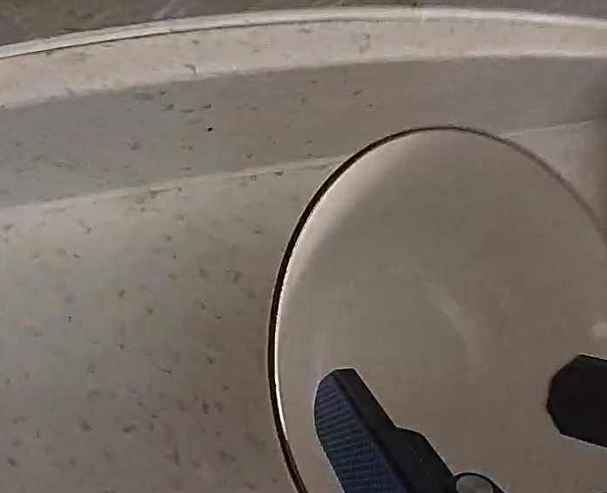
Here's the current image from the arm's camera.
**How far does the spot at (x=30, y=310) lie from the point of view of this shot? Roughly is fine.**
0.15 metres, roughly.

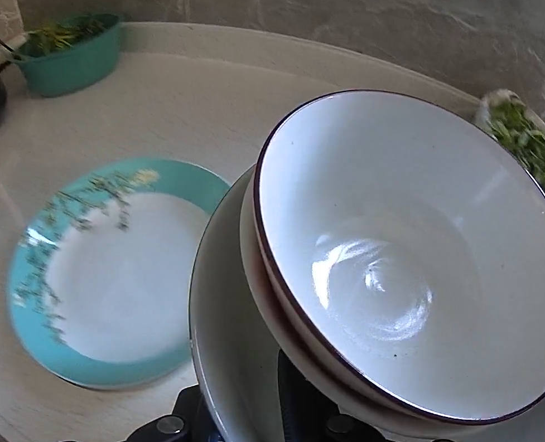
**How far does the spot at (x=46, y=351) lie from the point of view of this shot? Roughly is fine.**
0.23 metres, roughly.

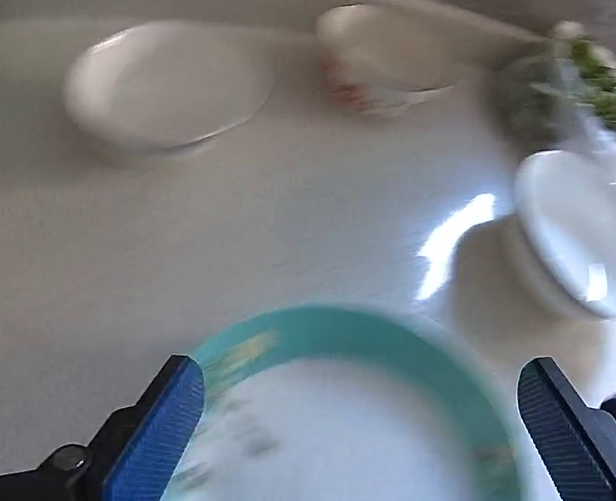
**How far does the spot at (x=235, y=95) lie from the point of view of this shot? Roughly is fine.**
0.34 metres, roughly.

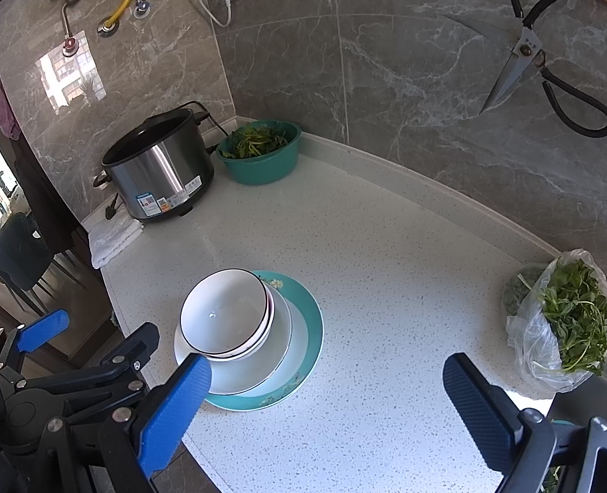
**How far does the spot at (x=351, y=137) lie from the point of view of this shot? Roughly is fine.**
0.56 metres, roughly.

